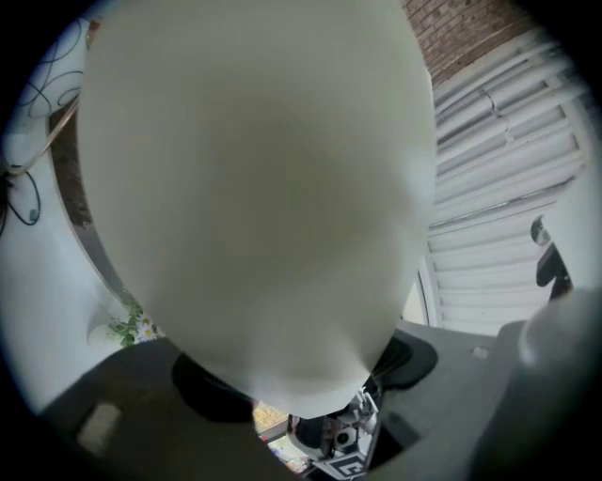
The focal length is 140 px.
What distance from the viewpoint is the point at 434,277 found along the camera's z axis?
1.171 m

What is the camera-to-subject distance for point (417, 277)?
123.2 centimetres

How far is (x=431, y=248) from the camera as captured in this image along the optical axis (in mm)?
1249
